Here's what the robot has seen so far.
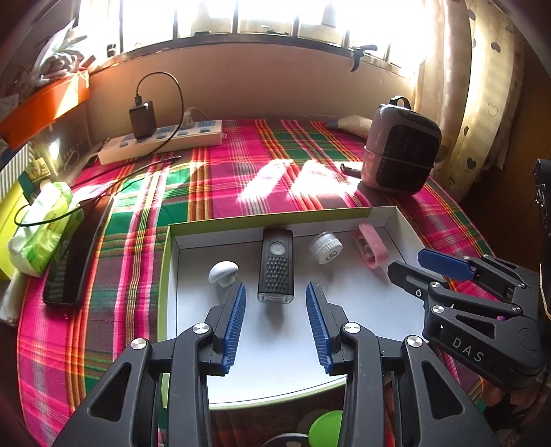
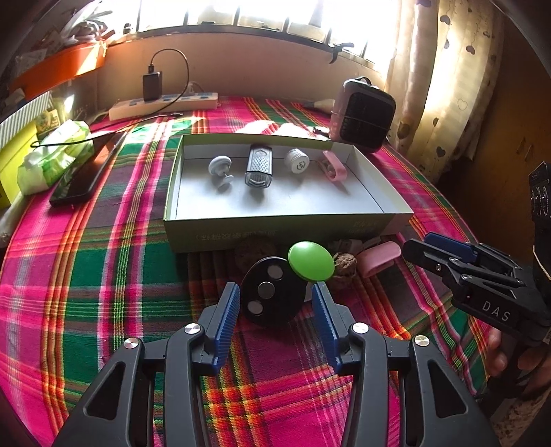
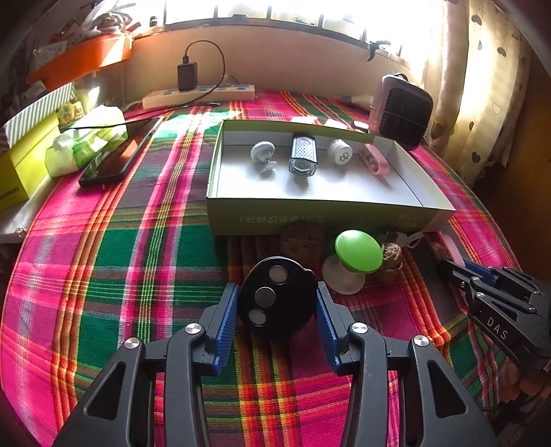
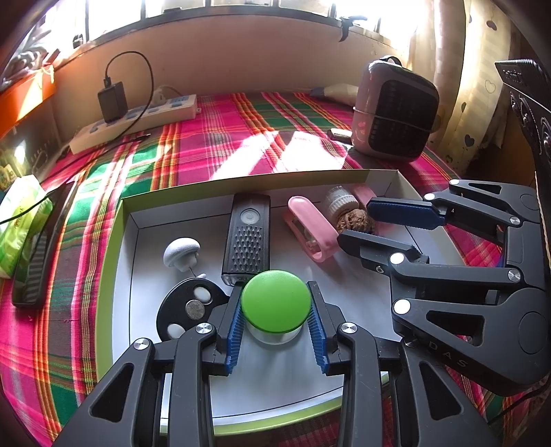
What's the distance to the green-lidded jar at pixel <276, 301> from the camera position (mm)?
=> 96mm
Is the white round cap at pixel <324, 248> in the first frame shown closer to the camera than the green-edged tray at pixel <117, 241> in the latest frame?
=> No
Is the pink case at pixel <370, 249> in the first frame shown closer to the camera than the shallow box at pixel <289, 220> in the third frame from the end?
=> No
